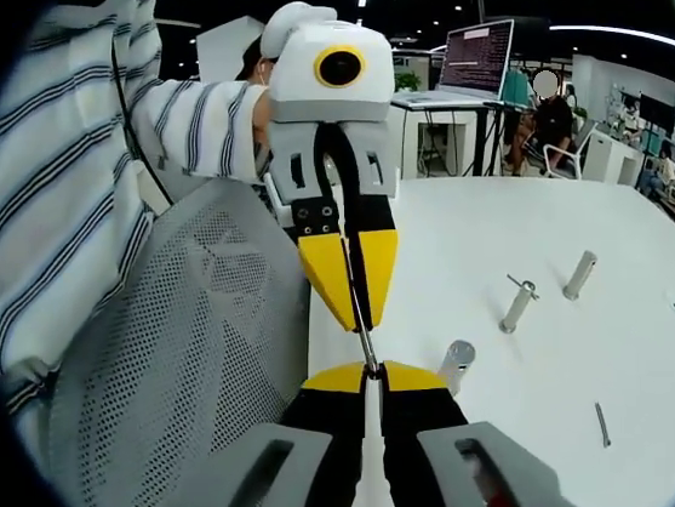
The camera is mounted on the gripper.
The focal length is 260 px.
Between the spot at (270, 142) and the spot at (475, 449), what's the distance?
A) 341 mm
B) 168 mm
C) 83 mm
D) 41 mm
B)
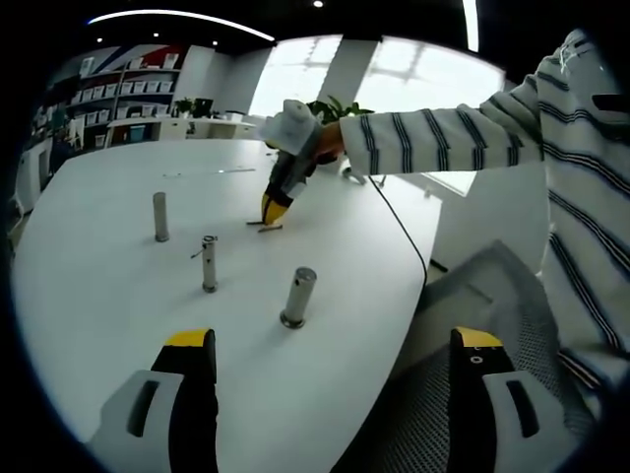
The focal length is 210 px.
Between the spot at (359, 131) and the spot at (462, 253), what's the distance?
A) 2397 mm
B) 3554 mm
A)
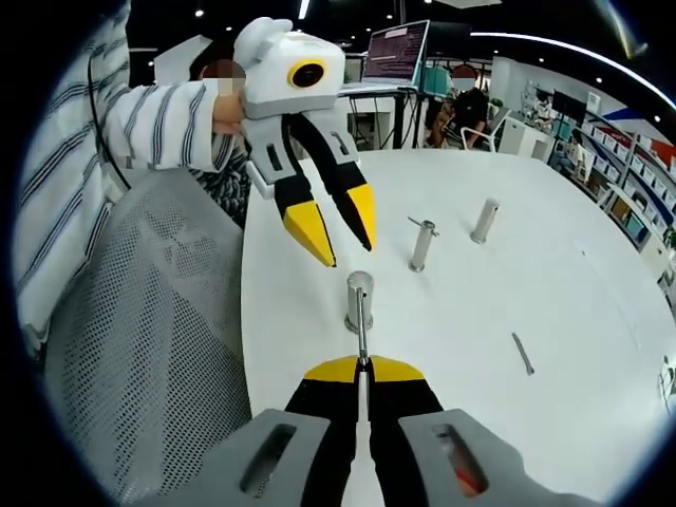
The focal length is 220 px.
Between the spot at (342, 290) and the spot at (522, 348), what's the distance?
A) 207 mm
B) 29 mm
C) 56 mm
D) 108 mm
A)
